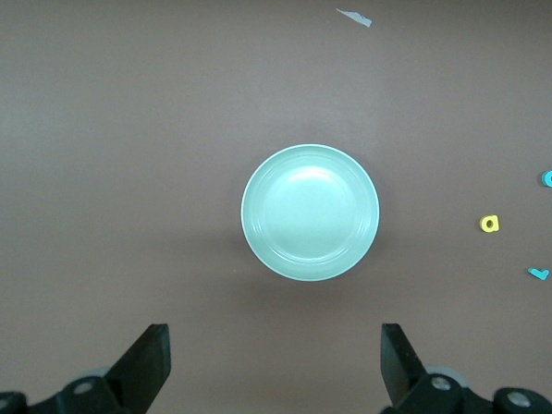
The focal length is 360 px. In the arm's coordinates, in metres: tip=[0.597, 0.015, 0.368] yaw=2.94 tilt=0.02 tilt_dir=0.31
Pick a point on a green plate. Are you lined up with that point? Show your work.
Green plate: pixel (311, 213)
Spot straight below the gripper: (297, 213)
Offset right in the picture ~ 0.019 m
Offset up in the picture ~ 0.000 m
Picture right, in the arm's axes = (cos(yaw), sin(yaw)) = (cos(2.94), sin(2.94)) = (-0.980, 0.200)
Picture up, in the arm's axes = (-sin(yaw), cos(yaw)) = (-0.200, -0.980)
Move = offset right * picture right + offset up * picture up = 0.019 * (-0.980, 0.200) + 0.000 * (-0.200, -0.980) = (-0.019, 0.004) m
Target = tip + move = (0.597, 0.015) + (-0.019, 0.004) = (0.578, 0.019) m
Distance to move = sqrt((-0.019)**2 + 0.004**2) = 0.019 m
Lined up (within 0.02 m)? 0.019 < 0.02, so yes
